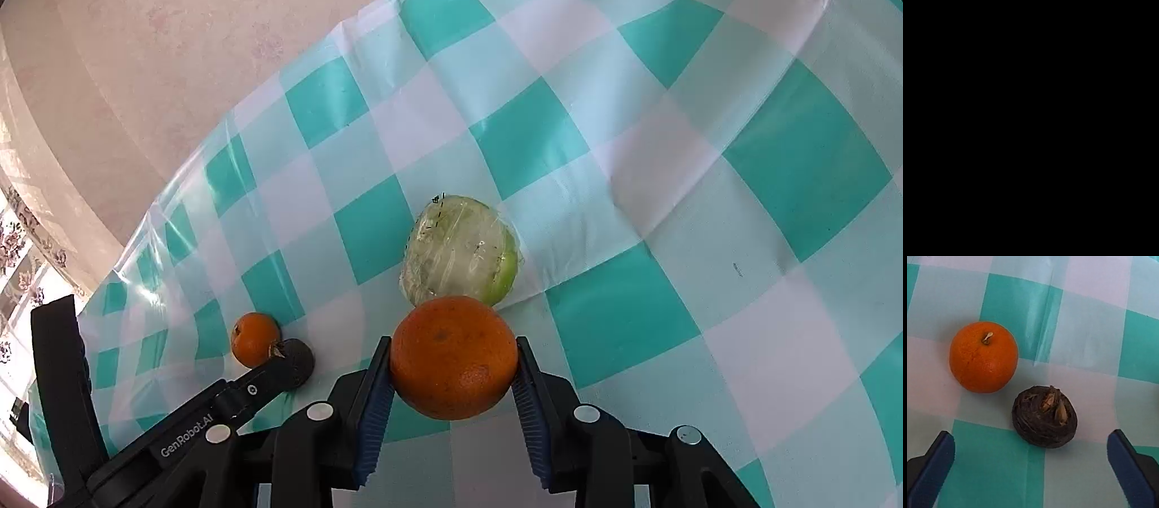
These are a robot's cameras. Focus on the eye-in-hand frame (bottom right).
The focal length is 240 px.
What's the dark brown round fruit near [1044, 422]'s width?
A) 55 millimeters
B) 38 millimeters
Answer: B
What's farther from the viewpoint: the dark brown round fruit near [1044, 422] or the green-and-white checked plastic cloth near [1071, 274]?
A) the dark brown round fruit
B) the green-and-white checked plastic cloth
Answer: B
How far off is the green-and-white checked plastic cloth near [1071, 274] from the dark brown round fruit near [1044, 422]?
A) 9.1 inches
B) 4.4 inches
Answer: B
